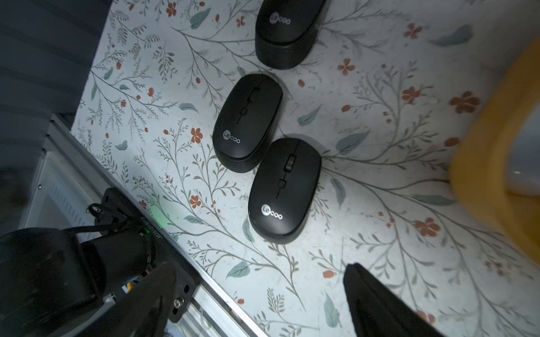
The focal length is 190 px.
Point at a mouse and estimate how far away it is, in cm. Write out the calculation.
Pixel: (283, 186)
Opposite edges: (267, 240), (298, 139)
Span in the image = sqrt((298 - 267)^2 + (240 - 139)^2) = 106 px
Actual span ≈ 9.3 cm
Distance = focal length * actual span / span in the image = 190 * 9.3 / 106 = 16.7 cm
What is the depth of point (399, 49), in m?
0.163
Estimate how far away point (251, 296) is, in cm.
21.2
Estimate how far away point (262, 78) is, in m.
0.189
